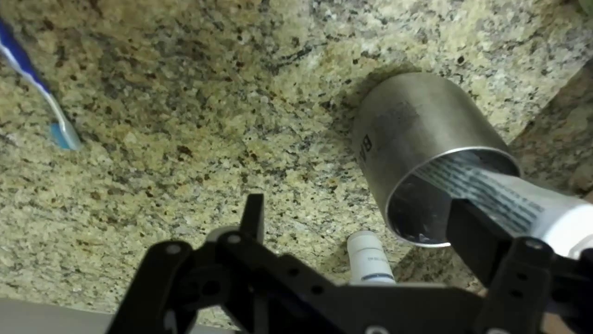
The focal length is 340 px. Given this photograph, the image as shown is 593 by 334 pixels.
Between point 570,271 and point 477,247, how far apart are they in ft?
0.10

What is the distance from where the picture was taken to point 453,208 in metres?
0.16

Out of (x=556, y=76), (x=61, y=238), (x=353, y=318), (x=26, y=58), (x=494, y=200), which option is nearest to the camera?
(x=353, y=318)

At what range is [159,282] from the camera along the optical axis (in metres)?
0.09

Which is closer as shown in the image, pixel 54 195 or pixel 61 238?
pixel 54 195

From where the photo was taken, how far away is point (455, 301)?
9.0 centimetres

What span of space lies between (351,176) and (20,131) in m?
0.28

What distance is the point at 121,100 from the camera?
262 millimetres

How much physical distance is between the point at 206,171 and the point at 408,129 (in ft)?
0.60

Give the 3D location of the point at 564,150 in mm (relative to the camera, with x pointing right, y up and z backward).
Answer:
(213, 14, -270)

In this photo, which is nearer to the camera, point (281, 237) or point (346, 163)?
point (346, 163)

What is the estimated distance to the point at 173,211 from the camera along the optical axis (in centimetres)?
34.1

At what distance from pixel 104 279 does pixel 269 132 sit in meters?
0.29

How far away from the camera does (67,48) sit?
0.24 meters

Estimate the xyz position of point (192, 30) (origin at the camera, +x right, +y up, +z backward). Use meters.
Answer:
(-0.071, 0.094, -0.232)

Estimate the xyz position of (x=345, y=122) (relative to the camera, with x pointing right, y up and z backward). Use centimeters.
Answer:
(4.1, 3.8, -28.4)

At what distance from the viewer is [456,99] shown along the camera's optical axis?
226 millimetres

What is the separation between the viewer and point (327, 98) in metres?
0.27

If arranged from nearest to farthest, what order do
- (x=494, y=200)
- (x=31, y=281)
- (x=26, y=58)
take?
(x=494, y=200) → (x=26, y=58) → (x=31, y=281)

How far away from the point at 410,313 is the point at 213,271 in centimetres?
6.1

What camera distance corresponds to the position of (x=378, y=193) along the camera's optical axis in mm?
219

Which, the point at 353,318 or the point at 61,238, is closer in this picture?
the point at 353,318

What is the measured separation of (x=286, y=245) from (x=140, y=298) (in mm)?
305
